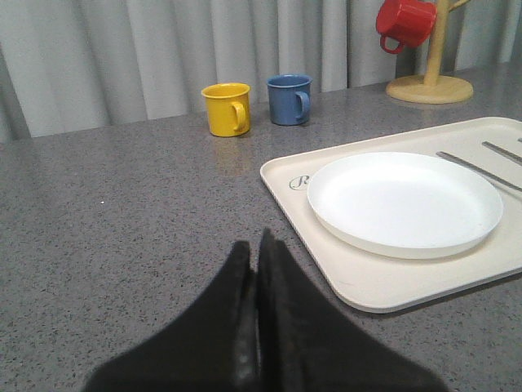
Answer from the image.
Which half of the picture (left or right) would you mask so that the wooden mug tree stays visible?
A. left
B. right
-> A
With a barrier placed midway between the wooden mug tree and the yellow mug, which side of it in the image, left or right, would the arm reach to grab the yellow mug?
A. right
B. left
-> B
